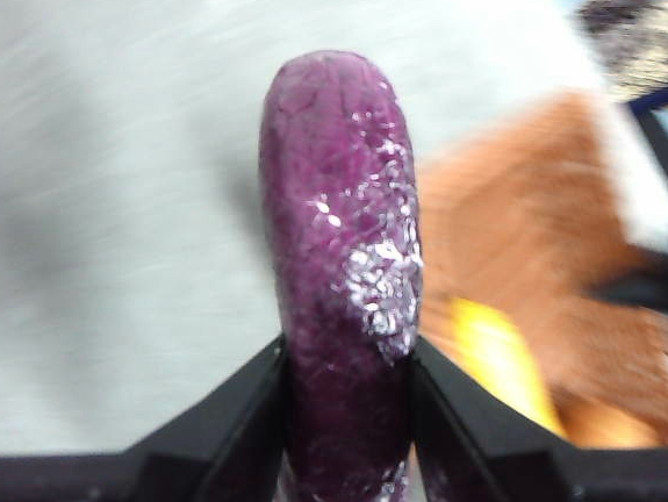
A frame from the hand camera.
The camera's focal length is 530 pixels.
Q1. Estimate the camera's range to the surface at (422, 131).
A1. 51.4cm or so.

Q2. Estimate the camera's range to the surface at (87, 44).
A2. 35.8cm or so.

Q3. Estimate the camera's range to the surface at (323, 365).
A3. 11.0cm or so.

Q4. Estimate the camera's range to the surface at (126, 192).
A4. 34.7cm or so.

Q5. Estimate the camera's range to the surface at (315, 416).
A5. 11.3cm or so.

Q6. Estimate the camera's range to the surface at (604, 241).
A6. 40.8cm or so.

